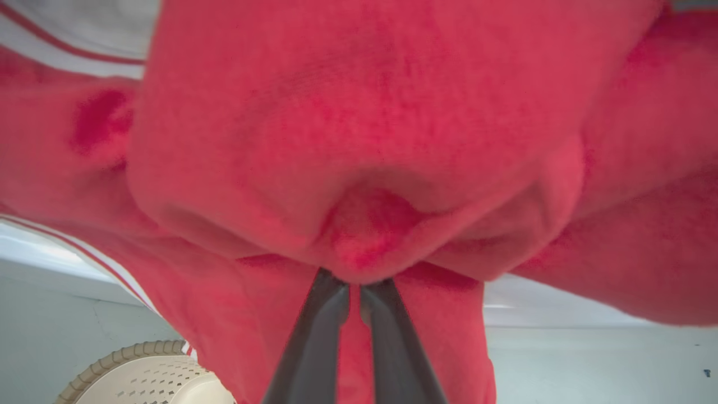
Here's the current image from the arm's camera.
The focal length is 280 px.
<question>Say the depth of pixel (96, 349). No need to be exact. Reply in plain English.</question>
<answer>Close to 25 centimeters.</answer>
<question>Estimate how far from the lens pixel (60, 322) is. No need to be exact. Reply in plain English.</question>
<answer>Pixel (60, 322) sits about 24 centimeters away.</answer>
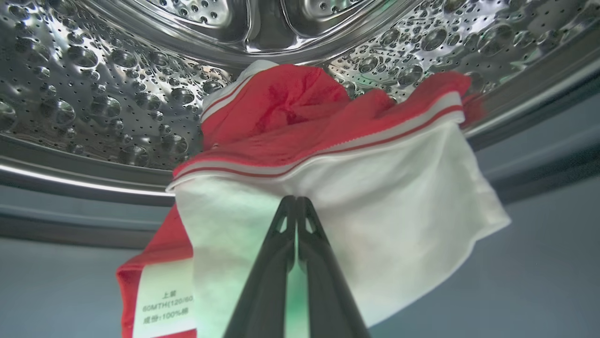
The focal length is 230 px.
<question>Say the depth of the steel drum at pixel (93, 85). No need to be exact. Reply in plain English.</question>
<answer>Close to 23 centimeters.</answer>
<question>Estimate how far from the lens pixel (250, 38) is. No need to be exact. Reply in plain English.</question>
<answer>Pixel (250, 38) sits about 32 centimeters away.</answer>
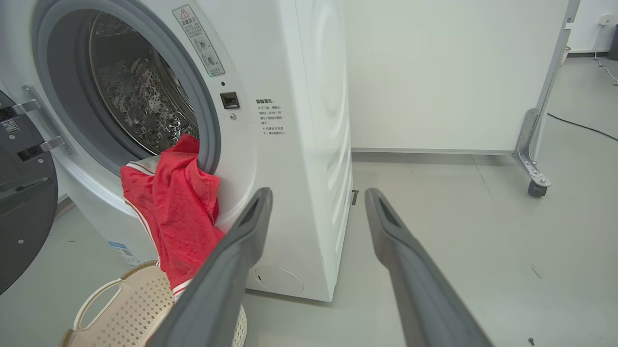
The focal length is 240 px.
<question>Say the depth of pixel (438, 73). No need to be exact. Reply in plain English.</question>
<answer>Close to 75 centimeters.</answer>
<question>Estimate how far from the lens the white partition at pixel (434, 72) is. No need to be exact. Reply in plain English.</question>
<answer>The white partition at pixel (434, 72) sits about 76 centimeters away.</answer>
